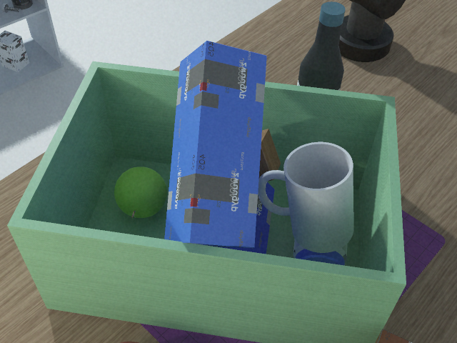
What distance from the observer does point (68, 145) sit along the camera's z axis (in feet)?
2.072

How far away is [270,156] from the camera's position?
645 millimetres

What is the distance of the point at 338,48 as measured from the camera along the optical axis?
28.37 inches

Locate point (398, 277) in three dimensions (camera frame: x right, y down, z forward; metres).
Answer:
(0.155, 0.097, 0.504)

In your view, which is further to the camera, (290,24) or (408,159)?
(290,24)

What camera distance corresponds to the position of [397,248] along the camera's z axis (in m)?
0.525

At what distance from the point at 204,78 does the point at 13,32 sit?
1.972m

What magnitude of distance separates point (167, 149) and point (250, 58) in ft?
0.892

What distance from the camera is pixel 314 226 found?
60.5cm

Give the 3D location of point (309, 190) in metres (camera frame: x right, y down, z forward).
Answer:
(0.083, 0.019, 0.565)

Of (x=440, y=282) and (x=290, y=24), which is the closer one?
(x=440, y=282)

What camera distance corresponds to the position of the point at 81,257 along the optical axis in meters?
0.556

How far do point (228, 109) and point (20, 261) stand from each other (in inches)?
14.20

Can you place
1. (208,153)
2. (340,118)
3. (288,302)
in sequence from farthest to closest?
(340,118), (288,302), (208,153)

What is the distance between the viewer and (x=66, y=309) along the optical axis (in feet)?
2.148

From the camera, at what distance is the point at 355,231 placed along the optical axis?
0.740m

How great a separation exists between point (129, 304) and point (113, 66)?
0.965 ft

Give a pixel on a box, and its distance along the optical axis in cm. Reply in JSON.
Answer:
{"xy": [216, 147], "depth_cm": 52.8}
